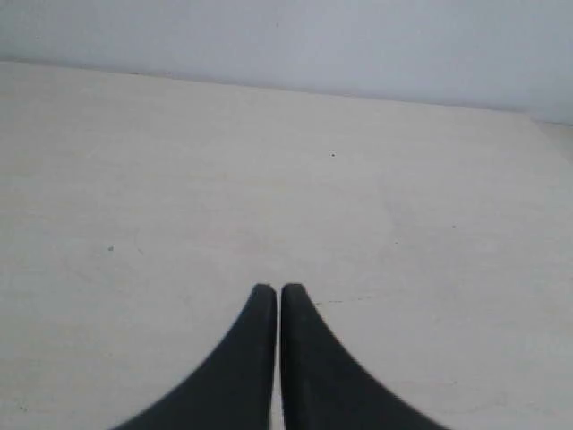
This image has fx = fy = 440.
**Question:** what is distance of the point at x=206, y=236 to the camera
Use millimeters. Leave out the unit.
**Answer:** 385

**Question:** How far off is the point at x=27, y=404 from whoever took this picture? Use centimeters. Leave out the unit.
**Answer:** 26

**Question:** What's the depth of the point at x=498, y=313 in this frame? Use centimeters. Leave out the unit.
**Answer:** 34

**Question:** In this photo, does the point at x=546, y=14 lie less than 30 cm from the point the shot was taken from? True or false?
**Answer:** false

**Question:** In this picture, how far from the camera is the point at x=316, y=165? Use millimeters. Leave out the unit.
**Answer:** 491

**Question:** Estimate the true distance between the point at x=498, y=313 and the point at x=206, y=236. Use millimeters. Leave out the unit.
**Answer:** 243

